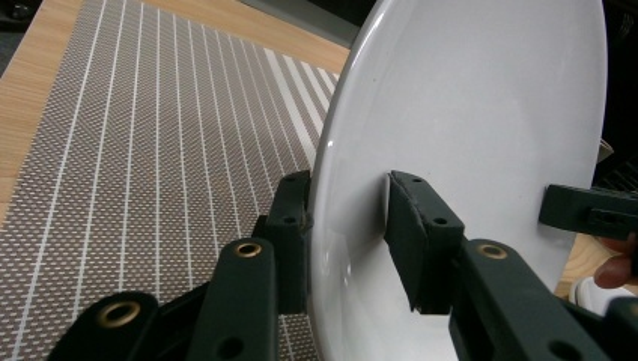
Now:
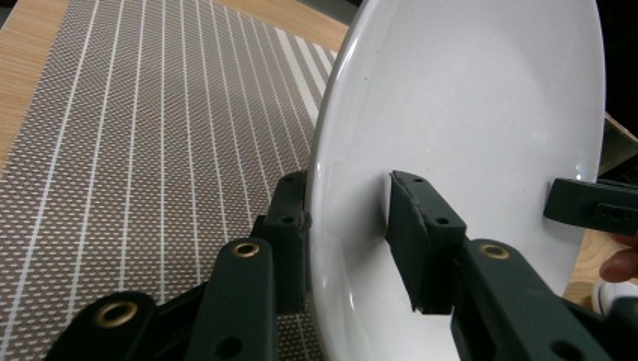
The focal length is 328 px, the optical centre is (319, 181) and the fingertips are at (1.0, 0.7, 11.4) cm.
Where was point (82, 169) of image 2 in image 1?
[84, 184]
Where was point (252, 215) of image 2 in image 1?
[241, 229]
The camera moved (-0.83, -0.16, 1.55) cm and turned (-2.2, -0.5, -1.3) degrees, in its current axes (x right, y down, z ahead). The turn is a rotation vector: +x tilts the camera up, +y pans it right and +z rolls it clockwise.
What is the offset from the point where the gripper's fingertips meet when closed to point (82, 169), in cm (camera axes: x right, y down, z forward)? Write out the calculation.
In image 1: (84, 184)
Lens distortion: small
With the camera's turn undone = (84, 184) rotated by (2.2, 0.5, 1.3) degrees = (88, 166)
Parallax in x = 88 − 82 = 6 px, too small to triangulate
Depth ≈ 13.0 cm
Right of the camera = (x − centre x) × depth ÷ focal length = (82 − 319) × 13.0 ÷ 328 = -9.4 cm
Down from the camera = (y − centre y) × depth ÷ focal length = (169 − 181) × 13.0 ÷ 328 = -0.5 cm
Offset = (right, down, depth) − fingertips = (-9.4, -0.5, 13.0) − (1.0, 0.7, 11.4) = (-10.4, -1.2, 1.6) cm
Would the fingertips close on that exact spot? no
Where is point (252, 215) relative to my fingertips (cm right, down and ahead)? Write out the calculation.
In image 1: (241, 229)
Lens distortion: small
With the camera's turn undone = (241, 229) rotated by (2.2, 0.5, 1.3) degrees = (243, 214)
Parallax in x = 243 − 252 = -9 px, too small to triangulate
Depth ≈ 15.8 cm
Right of the camera = (x − centre x) × depth ÷ focal length = (252 − 319) × 15.8 ÷ 328 = -3.2 cm
Down from the camera = (y − centre y) × depth ÷ focal length = (215 − 181) × 15.8 ÷ 328 = 1.6 cm
Offset = (right, down, depth) − fingertips = (-3.2, 1.6, 15.8) − (1.0, 0.7, 11.4) = (-4.2, 0.9, 4.4) cm
Would the fingertips close on that exact spot? no
